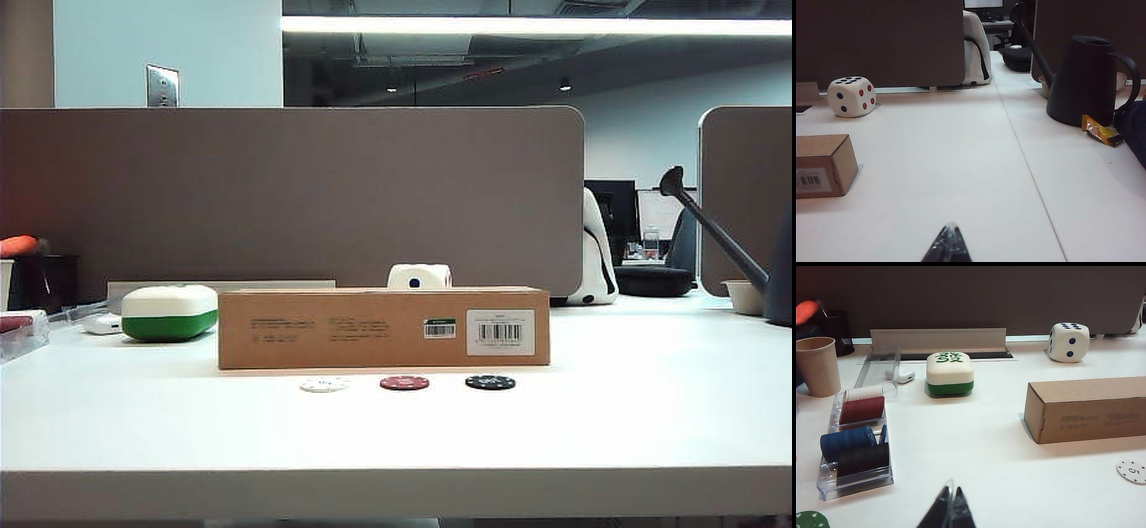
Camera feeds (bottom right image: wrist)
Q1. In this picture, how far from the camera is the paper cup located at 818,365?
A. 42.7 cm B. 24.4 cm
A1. A. 42.7 cm

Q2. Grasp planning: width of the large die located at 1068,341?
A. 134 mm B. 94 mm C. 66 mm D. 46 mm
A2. B. 94 mm

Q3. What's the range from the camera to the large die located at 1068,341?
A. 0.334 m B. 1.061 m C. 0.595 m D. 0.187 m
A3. C. 0.595 m

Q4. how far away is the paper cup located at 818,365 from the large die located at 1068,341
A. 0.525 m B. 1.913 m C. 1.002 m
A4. A. 0.525 m

